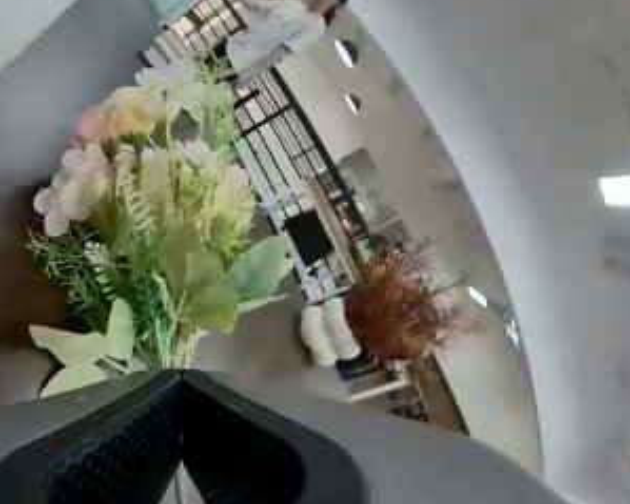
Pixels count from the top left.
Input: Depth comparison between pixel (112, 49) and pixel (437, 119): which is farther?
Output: Pixel (437, 119)
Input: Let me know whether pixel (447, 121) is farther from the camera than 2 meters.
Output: Yes
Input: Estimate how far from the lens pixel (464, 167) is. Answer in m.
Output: About 3.34 meters
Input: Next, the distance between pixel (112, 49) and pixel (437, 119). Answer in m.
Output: About 3.53 meters
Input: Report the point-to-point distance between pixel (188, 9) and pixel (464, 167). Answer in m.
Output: About 3.90 meters
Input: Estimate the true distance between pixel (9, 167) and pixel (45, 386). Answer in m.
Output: About 0.13 meters
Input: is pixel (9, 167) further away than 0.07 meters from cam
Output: Yes
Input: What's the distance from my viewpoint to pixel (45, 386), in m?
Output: About 0.11 meters
